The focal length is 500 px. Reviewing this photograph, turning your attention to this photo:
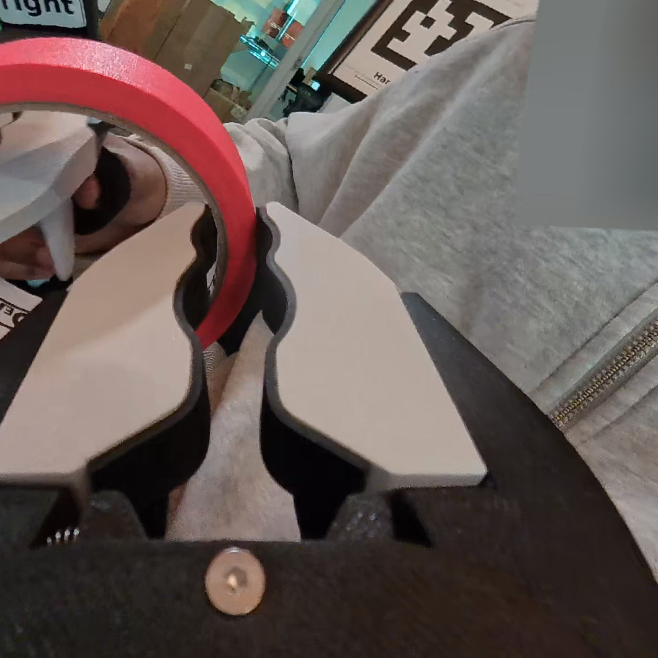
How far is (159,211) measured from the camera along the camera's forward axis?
27.0cm

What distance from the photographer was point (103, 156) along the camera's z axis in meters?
0.18

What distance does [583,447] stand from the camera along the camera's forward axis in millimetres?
214

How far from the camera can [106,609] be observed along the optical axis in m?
0.05

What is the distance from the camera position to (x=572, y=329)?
0.22 m

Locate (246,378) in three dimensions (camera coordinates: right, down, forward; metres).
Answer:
(-0.052, 0.027, 0.309)

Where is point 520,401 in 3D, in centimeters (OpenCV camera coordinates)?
(2.7, 0.9, 8.2)

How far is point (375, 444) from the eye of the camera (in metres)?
0.07

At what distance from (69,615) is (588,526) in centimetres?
5.8

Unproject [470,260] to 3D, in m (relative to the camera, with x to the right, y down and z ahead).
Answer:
(0.064, -0.036, 0.248)

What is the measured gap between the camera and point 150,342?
0.08 m

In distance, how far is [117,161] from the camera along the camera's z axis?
0.19 metres

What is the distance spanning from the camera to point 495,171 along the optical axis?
25.2cm
